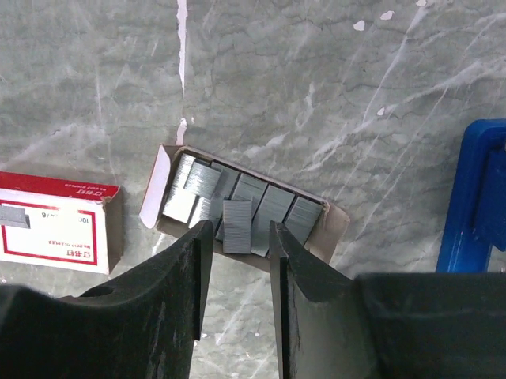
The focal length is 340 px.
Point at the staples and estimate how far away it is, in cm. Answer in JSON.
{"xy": [236, 212], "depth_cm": 15.4}
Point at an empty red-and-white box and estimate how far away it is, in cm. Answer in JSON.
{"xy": [34, 221], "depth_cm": 14.9}
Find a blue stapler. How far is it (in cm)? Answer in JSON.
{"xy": [493, 198], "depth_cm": 13.9}
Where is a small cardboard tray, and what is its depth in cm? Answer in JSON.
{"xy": [331, 225], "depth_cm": 15.7}
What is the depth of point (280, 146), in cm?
15.1
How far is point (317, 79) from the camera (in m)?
0.141
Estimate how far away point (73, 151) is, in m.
0.154
